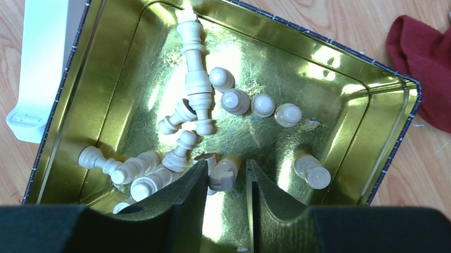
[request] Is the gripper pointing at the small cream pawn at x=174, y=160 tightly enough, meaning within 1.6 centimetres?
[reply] no
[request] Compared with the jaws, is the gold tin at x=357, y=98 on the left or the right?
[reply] I'm going with right.
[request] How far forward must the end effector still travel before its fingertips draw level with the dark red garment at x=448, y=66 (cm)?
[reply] About 4.3 centimetres.
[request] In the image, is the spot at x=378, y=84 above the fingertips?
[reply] Yes.
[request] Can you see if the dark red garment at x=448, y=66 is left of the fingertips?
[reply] no
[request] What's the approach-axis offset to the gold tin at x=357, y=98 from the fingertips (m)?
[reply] That'd be 0.044 metres.
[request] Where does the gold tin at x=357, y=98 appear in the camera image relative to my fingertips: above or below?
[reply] The gold tin at x=357, y=98 appears above the fingertips in the camera image.
